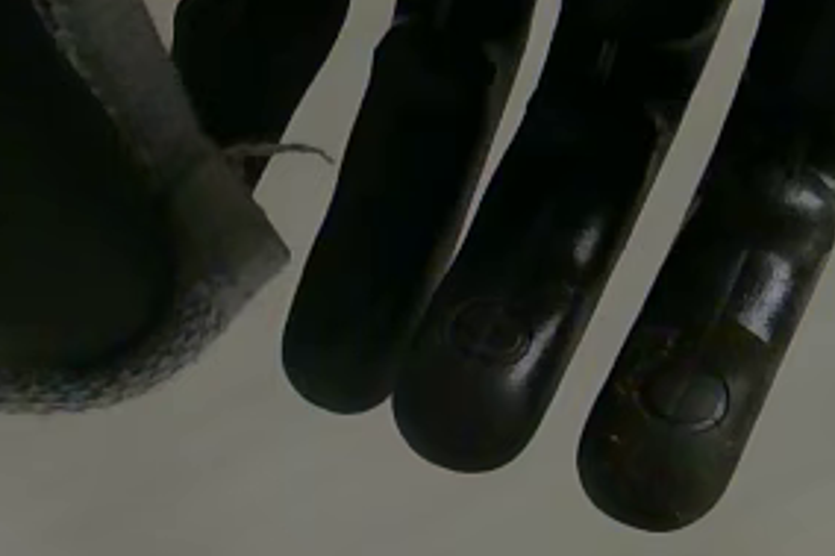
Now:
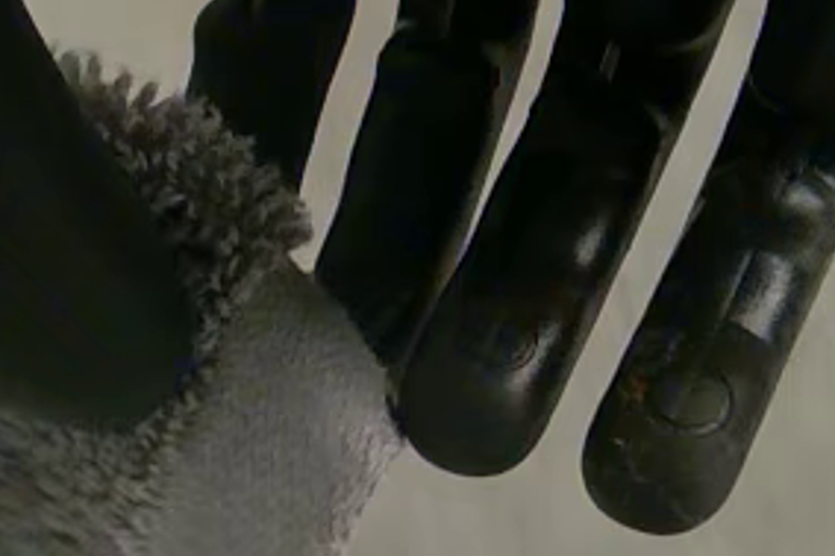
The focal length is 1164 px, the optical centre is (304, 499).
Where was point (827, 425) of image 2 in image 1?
out of view
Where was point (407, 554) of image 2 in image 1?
out of view
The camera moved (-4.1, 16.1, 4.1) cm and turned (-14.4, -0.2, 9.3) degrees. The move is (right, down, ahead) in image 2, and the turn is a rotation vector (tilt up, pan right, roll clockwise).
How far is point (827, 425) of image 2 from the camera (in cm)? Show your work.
Match in image 1: out of view, so can't triangulate
Depth by eye ≈ 62.6 cm
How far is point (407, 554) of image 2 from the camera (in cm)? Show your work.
Match in image 1: out of view, so can't triangulate
Depth by eye ≈ 69.8 cm
